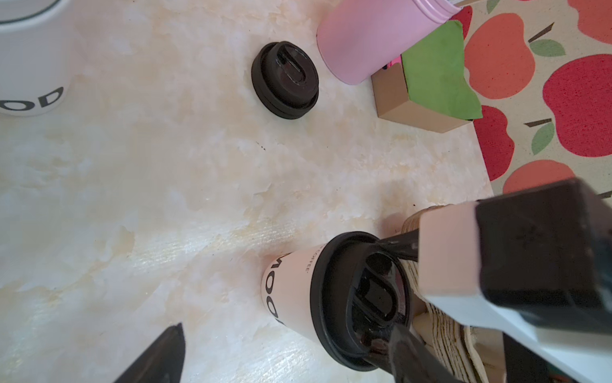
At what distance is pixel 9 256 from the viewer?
0.17 meters

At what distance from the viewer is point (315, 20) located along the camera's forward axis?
1.329ft

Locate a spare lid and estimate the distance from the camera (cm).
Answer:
(284, 80), 30.3 cm

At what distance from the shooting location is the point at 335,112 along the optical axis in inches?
15.34

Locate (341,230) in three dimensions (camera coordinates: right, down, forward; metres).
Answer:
(0.045, 0.047, 0.352)

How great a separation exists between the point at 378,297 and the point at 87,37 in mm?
307

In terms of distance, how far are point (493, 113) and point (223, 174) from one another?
0.72 meters

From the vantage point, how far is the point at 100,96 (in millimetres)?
216

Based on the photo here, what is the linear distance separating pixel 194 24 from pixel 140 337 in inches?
11.36

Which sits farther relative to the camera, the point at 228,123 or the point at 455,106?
the point at 455,106

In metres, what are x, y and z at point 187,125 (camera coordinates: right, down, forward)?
(-0.118, -0.061, 0.257)

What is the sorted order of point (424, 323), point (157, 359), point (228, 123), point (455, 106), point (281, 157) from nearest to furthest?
point (157, 359) < point (228, 123) < point (281, 157) < point (424, 323) < point (455, 106)

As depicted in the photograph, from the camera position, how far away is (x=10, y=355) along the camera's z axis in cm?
16.1

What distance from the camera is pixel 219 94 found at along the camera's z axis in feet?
0.93

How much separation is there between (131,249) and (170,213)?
1.56 inches

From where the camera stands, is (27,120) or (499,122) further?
(499,122)

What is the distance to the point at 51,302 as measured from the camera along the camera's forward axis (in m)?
0.18

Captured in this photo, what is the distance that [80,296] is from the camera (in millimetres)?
186
